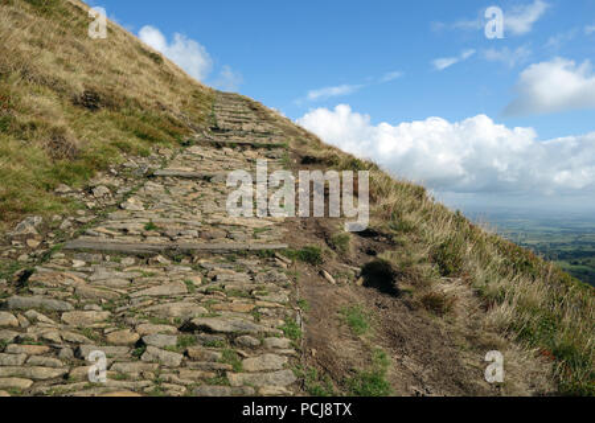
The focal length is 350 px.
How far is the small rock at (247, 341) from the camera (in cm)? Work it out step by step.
Opposite edges: (234, 339), (260, 343)
True size ~ 28.7 cm
Size in pixels = sqrt((260 - 234)**2 + (343 - 339)**2) = 26 px
Depth = focal length * true size / size in pixels = 350 * 28.7 / 26 = 386.3 cm
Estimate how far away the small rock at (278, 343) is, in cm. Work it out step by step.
Opposite edges: (263, 342), (290, 343)
True size ~ 29.6 cm
Size in pixels = sqrt((290 - 263)**2 + (343 - 342)**2) = 27 px
Depth = focal length * true size / size in pixels = 350 * 29.6 / 27 = 383.7 cm
